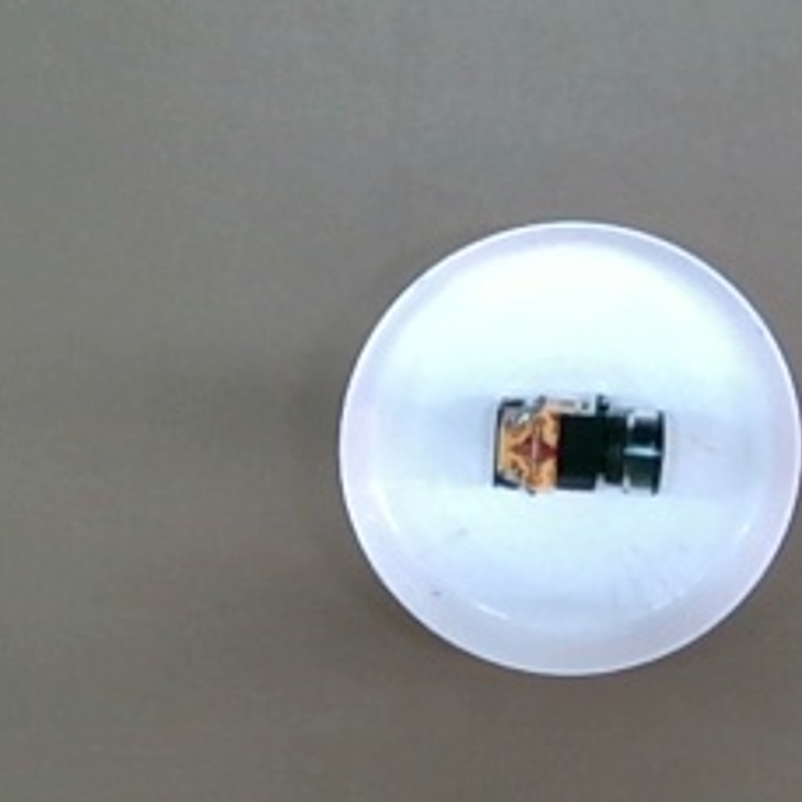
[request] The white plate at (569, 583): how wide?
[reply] Roughly 18.5 centimetres
